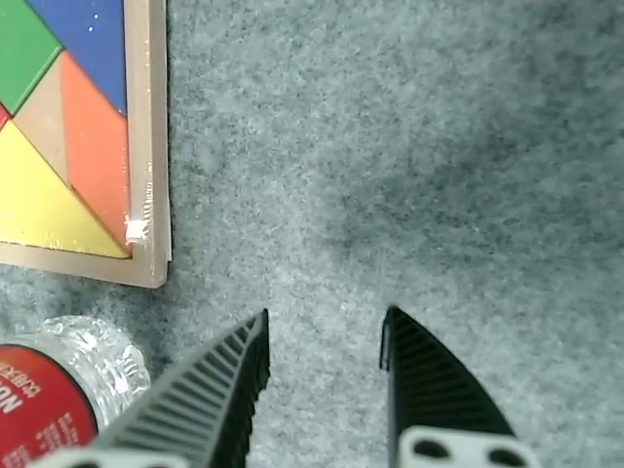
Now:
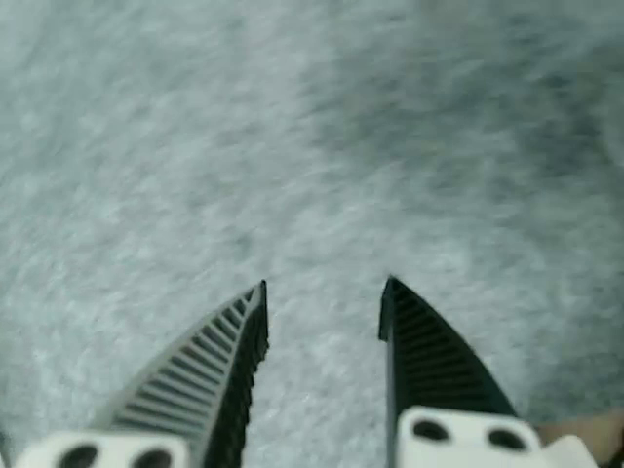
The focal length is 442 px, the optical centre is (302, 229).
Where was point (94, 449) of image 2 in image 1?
on the gripper
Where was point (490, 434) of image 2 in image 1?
on the gripper
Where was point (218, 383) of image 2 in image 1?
on the gripper
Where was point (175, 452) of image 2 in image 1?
on the gripper
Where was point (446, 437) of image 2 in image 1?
on the gripper
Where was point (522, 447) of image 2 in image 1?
on the gripper
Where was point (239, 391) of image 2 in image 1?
on the gripper
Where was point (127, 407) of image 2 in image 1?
on the gripper
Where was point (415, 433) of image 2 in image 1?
on the gripper
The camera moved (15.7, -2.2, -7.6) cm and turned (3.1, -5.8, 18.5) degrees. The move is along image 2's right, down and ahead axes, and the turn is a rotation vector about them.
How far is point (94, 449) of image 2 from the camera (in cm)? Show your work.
In image 1: it moves with the camera, so can't triangulate
Estimated depth ≈ 7.1 cm
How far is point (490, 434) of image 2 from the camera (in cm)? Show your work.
In image 1: it moves with the camera, so can't triangulate
Estimated depth ≈ 7.2 cm
